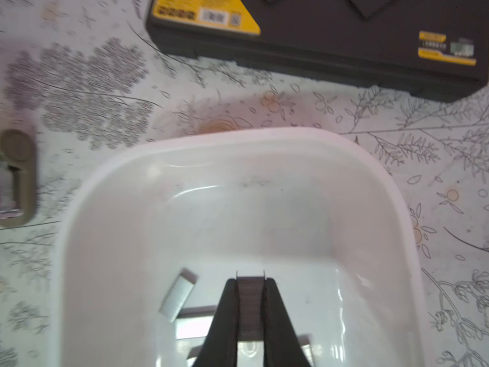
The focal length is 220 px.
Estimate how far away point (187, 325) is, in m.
0.148
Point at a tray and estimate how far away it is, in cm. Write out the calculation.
Pixel: (280, 138)
Opposite edges: (55, 247), (415, 247)
Size in pixels = 415 - 55 = 360 px
Real size ≈ 16.0 cm
Distance from the camera = focal length * real size / size in pixels = 220 * 16.0 / 360 = 9.8 cm
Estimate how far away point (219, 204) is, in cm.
16.1
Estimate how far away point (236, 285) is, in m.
0.088
